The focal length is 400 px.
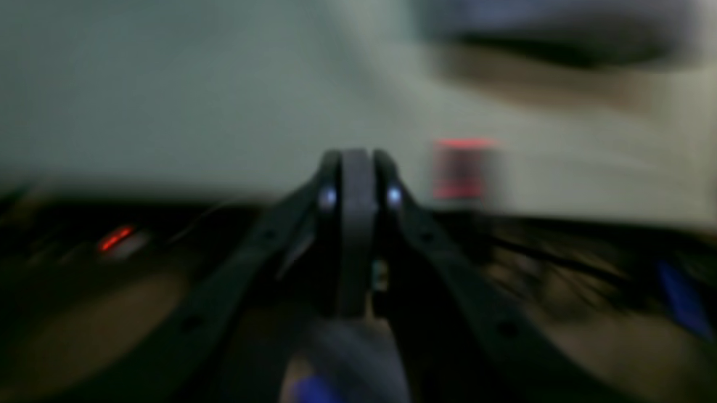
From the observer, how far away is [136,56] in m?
0.16

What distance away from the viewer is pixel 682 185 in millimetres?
377

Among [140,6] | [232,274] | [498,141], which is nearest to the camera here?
[232,274]

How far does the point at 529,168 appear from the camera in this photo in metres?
0.28

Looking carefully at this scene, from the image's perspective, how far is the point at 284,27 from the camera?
0.19m

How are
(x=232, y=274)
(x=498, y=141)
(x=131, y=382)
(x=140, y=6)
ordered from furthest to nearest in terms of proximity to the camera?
(x=498, y=141), (x=140, y=6), (x=232, y=274), (x=131, y=382)

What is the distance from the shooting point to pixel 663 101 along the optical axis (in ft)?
1.16

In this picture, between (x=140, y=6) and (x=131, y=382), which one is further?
(x=140, y=6)

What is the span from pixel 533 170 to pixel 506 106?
0.165 feet

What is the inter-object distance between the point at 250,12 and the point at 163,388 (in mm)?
170

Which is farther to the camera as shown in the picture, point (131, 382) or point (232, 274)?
point (232, 274)

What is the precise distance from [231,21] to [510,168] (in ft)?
0.63

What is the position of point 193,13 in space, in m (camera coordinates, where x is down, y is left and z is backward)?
(-0.081, 0.071, -0.166)

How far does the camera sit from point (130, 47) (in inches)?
6.12

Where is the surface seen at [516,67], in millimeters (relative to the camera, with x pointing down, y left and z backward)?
(-89, -105, -265)

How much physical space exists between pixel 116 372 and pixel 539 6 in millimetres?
295

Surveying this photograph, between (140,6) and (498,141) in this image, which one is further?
(498,141)

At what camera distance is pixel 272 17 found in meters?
0.18

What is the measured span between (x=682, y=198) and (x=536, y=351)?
0.42 metres

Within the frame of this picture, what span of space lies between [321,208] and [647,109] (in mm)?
365

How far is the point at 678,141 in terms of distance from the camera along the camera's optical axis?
1.211 ft

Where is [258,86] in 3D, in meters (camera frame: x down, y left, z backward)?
(-0.053, 0.047, -0.182)

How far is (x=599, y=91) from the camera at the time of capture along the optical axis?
1.013ft
